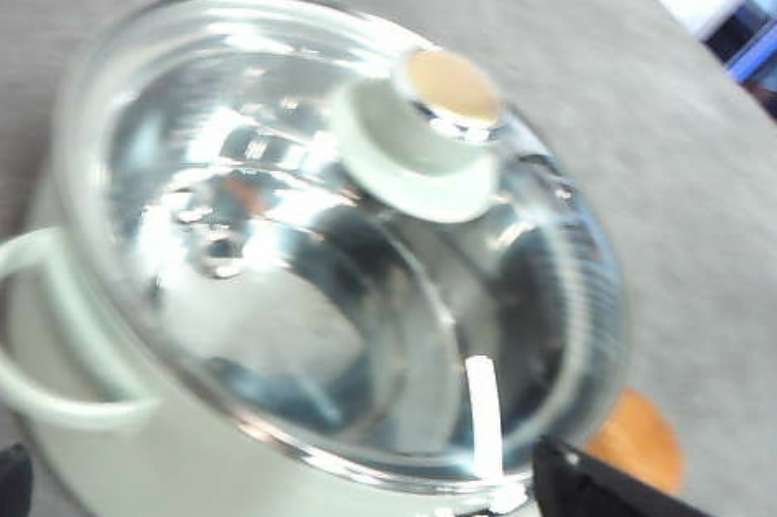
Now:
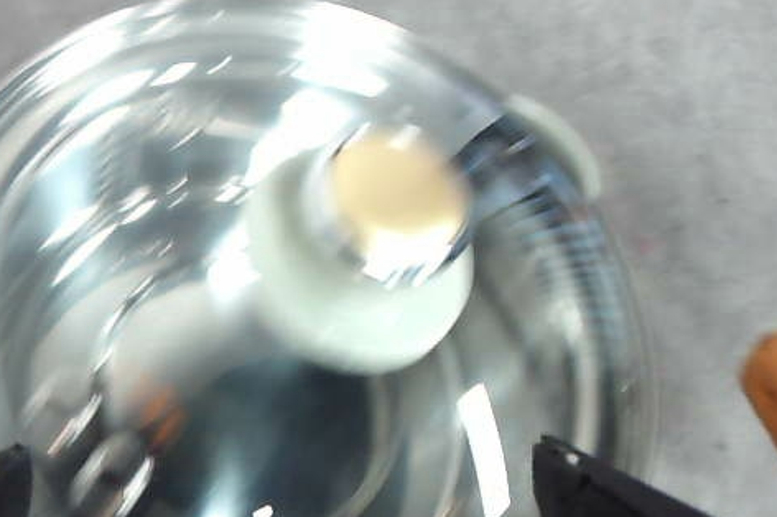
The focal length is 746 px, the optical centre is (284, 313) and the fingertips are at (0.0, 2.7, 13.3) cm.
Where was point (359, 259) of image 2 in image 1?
[431, 113]
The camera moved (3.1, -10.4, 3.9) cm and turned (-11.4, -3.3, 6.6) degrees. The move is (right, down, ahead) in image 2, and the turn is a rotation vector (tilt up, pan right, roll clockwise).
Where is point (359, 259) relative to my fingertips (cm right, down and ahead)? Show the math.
Match in image 1: (431, 113)
Lens distortion: small
Without the rotation = (431, 113) rotated by (11.4, 3.3, -6.6) degrees = (455, -81)
Parallax in y = -81 − 259 = -340 px
Pixels from centre = -81 − 313 = -394 px
Depth = (focal length × move down − pixels from centre × move ahead) / parallax = (746 × (-10.4) − (-394) × 3.9) / (-340) = (-7758.4 − (-1536.6)) / (-340) = -6221.8 / (-340) = 18.3 cm
Right of the camera = (x − centre x) × depth / focal length = (359 − 284) × 18.3 / 746 = 1.8 cm
Down from the camera = (y − centre y) × depth / focal length = (259 − 313) × 18.3 / 746 = -1.3 cm
Offset = (right, down, depth) − fingertips = (1.8, -1.3, 18.3) − (0.0, 2.7, 13.3) = (1.8, -4.0, 5.0) cm
Would the fingertips close on that exact spot? no
